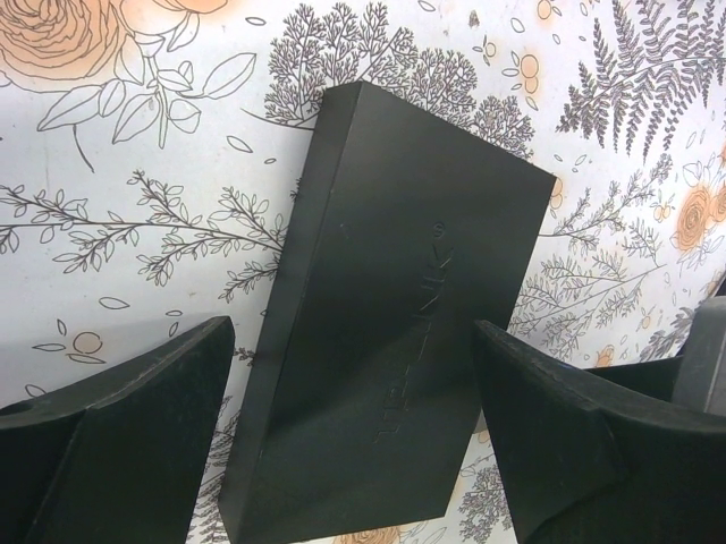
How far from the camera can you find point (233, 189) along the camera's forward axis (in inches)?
5.66

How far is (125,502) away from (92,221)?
0.080 m

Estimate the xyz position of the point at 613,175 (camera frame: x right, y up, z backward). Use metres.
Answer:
(0.143, 0.056, -0.243)

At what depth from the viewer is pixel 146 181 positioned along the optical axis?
0.429ft

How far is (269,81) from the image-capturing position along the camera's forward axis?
0.141m

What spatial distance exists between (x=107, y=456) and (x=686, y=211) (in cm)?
35.1

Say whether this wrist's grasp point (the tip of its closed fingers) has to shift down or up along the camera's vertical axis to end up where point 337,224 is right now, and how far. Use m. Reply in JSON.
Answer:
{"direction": "up", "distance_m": 0.034}

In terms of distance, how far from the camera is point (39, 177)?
0.118 m

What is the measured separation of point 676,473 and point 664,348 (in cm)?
33.2

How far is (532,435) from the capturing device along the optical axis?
9.9 centimetres

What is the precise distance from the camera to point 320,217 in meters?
0.138

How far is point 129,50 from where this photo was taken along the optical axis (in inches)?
4.76

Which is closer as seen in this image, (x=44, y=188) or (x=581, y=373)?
(x=581, y=373)

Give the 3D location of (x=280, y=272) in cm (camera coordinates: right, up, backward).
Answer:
(-2.5, 0.1, -15.5)

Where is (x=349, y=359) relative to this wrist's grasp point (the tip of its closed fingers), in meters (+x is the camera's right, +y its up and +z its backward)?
(0.000, -0.011, -0.004)

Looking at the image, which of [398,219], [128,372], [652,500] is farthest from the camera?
[398,219]

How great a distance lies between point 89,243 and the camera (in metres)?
0.127

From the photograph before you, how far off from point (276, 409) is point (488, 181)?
11.1 centimetres

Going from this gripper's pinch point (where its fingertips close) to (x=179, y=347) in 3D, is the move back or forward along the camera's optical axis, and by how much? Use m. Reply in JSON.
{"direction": "back", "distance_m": 0.037}

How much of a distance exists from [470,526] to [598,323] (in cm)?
14.4

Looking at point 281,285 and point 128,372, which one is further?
point 281,285

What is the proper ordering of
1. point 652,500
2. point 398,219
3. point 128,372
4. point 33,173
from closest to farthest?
point 652,500
point 128,372
point 33,173
point 398,219

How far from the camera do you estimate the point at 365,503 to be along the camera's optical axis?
17.6 centimetres

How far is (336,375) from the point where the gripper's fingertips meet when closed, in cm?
1.7

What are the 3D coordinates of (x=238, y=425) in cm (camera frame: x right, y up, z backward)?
(-4.3, -5.5, -16.4)

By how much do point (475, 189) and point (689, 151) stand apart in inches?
8.12

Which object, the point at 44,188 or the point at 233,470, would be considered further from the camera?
the point at 233,470
